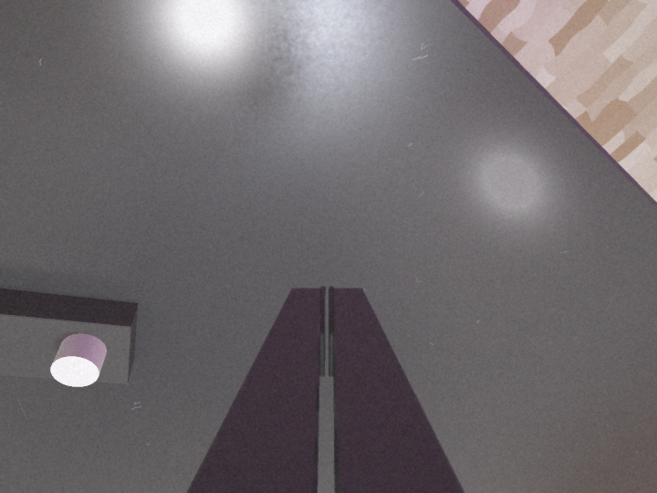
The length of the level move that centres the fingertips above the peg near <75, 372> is 0.14 m.
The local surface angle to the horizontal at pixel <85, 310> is 90°.
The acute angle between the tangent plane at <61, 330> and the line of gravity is 90°.
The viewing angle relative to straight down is 35°.
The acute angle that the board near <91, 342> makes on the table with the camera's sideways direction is 15°.
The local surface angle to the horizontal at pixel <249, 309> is 0°.
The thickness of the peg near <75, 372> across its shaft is 0.02 m.
